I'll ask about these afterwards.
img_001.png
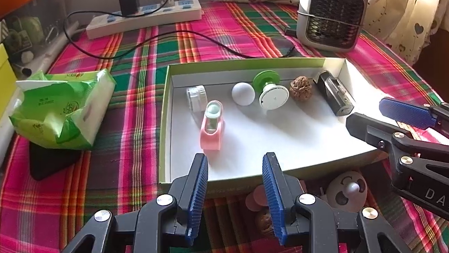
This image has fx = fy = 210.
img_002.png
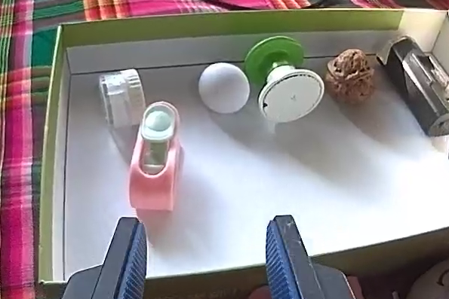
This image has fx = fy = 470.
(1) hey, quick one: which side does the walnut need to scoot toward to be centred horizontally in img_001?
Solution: left
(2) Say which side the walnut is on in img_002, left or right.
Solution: right
